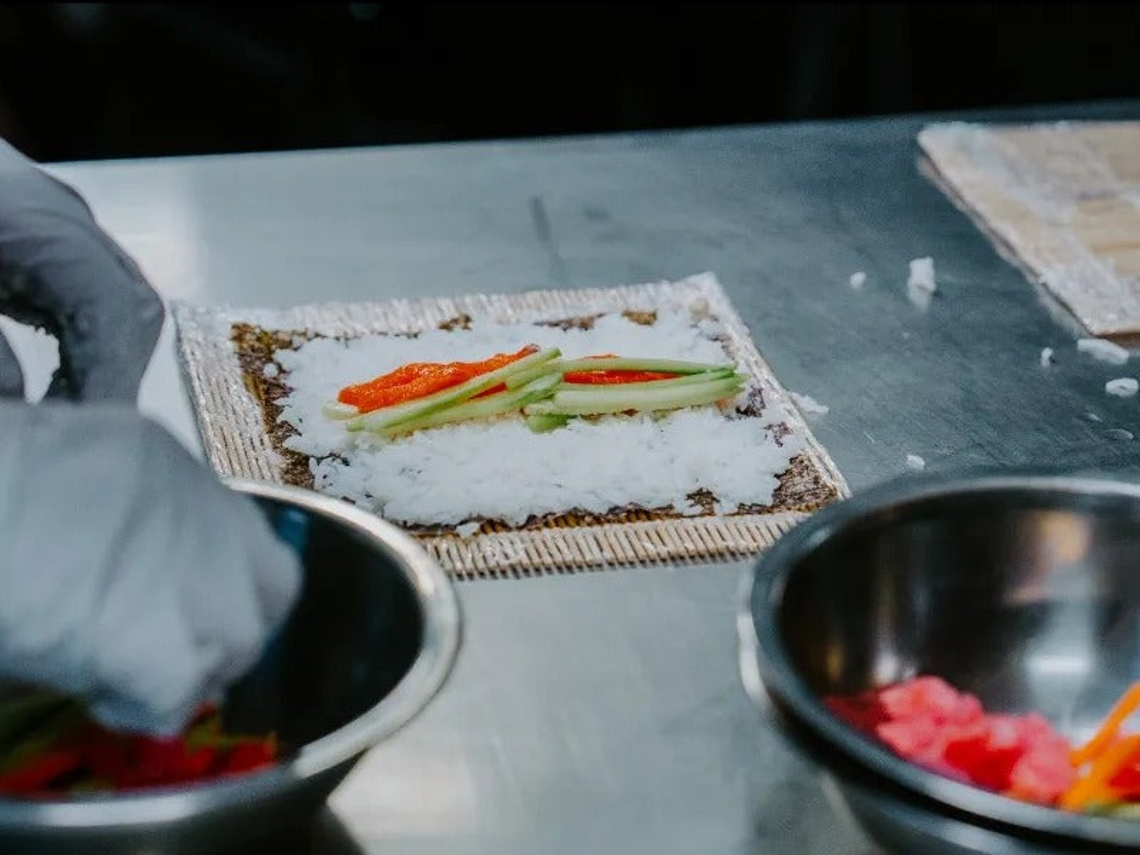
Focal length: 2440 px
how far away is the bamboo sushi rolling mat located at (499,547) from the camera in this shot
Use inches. About 33.9 inches.
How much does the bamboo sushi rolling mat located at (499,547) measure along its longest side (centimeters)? About 25.0 centimeters.
